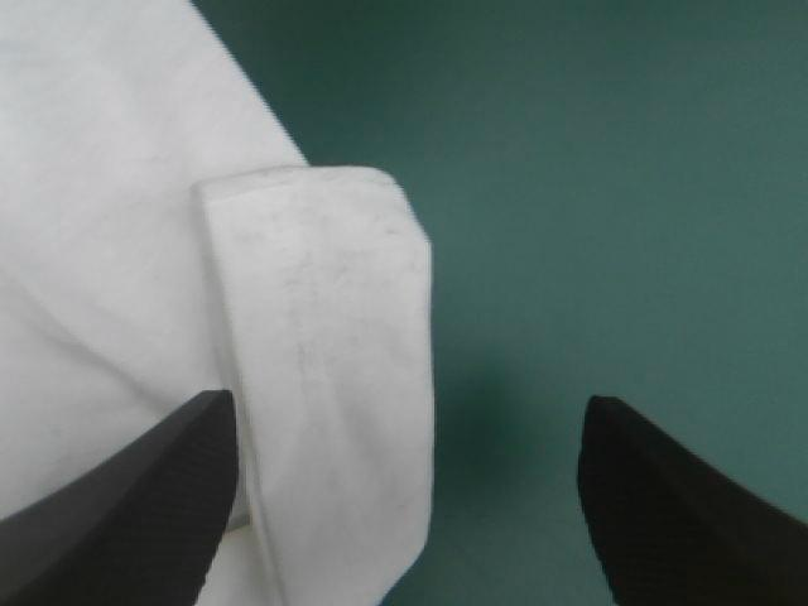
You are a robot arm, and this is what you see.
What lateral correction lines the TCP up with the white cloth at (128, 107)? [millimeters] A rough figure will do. 72 mm to the left
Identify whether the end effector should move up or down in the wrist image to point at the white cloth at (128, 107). Up
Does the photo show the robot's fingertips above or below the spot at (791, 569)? Above
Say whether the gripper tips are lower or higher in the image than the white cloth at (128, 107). Lower
